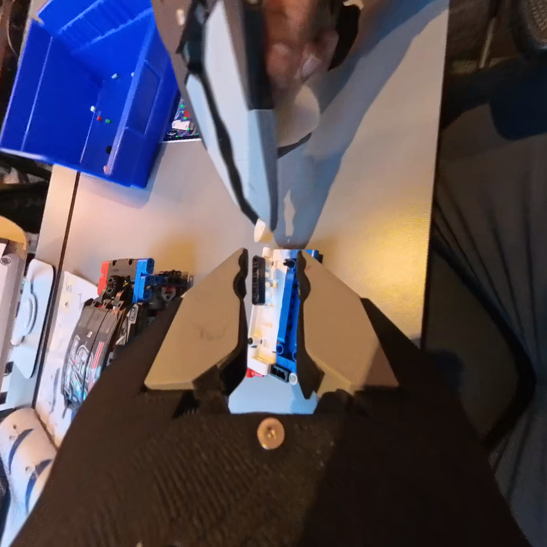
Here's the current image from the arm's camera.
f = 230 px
1. Which one is less deep in the scene, the spot at <38, 320> or the table located at <369, 260>?
[A] the spot at <38, 320> [B] the table located at <369, 260>
B
2. From the camera's point of view, is the spot at <320, 4> more than 3 inches away?
[A] Yes [B] No
A
3. Depth estimate for the spot at <412, 162>, please.
[A] 3 inches [B] 6 inches [C] 4 inches [D] 2 inches
B
4. What depth would a depth sensor at the camera report for the spot at <504, 330>?
[A] 9 inches [B] 17 inches
A
5. From where the camera sits, does the spot at <44, 273> lie nearer than the spot at <88, 30>?
[A] No [B] Yes
A
6. Say the depth of the spot at <9, 195>.
[A] 57 inches [B] 26 inches [C] 123 inches
A
7. If you stretched a string from the table located at <369, 260> straight to the spot at <504, 330>, how long would it be?
[A] 5 inches [B] 8 inches
B
